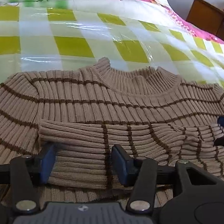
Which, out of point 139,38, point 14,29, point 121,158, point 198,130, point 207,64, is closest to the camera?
point 121,158

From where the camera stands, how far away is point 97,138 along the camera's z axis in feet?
0.534

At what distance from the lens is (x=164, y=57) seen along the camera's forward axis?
0.360 metres

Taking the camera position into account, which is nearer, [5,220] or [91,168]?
[5,220]

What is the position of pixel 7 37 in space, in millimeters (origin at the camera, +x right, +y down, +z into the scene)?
(-158, -115, 250)

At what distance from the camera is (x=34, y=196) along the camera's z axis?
0.203 feet

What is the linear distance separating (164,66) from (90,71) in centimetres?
16.4

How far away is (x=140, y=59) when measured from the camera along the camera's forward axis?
1.101ft

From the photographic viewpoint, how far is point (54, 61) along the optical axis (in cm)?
24.8

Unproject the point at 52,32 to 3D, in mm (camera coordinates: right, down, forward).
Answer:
(-97, -132, 293)

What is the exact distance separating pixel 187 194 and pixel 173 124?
182 mm

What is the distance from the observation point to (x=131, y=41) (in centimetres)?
35.8

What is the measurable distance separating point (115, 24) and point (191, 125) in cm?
26.0

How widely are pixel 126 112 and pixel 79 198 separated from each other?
118mm

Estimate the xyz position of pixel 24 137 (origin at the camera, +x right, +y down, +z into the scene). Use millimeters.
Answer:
(-73, 23, 151)

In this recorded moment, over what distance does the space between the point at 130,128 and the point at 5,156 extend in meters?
0.118

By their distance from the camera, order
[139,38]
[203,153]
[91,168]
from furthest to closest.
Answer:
1. [139,38]
2. [203,153]
3. [91,168]

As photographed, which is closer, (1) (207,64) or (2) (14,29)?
(2) (14,29)

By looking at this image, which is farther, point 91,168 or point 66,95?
point 66,95

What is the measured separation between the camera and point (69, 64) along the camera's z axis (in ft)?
0.833

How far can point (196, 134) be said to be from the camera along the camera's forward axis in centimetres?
21.3

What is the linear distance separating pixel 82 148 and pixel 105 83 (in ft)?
0.371

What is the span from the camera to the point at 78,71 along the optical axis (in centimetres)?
23.6
